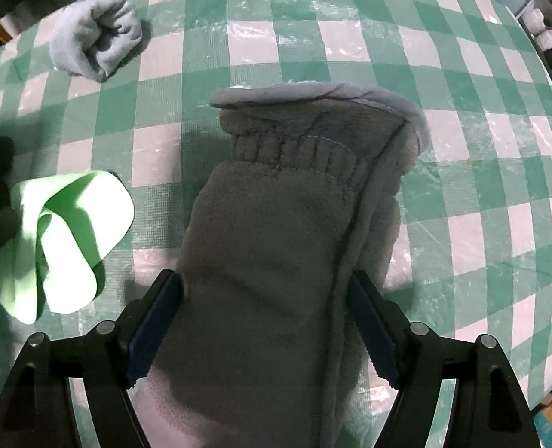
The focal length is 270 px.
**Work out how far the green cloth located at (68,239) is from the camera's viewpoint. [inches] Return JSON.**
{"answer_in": 4.5}

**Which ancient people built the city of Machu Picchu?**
The Inca built Machu Picchu.

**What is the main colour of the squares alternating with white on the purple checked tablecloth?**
Green

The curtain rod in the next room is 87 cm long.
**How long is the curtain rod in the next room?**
The curtain rod in the next room is 87 cm long.

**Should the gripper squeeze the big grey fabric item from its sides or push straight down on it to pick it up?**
Squeeze

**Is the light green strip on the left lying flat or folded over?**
Folded over

